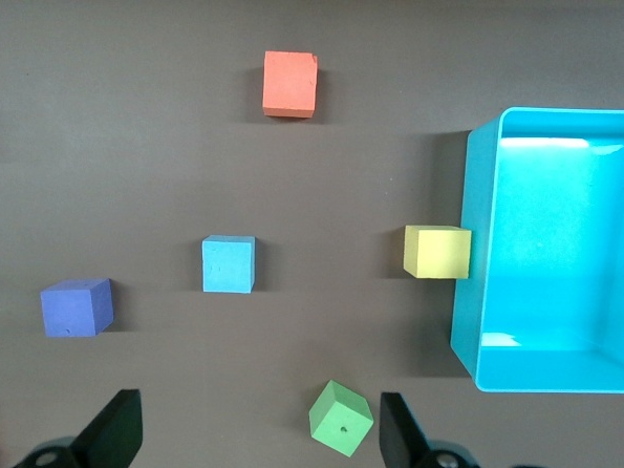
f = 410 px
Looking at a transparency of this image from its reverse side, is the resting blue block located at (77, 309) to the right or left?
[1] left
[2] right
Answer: 2
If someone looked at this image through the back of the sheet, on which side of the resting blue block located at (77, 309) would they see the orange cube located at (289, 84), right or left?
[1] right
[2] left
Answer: 2
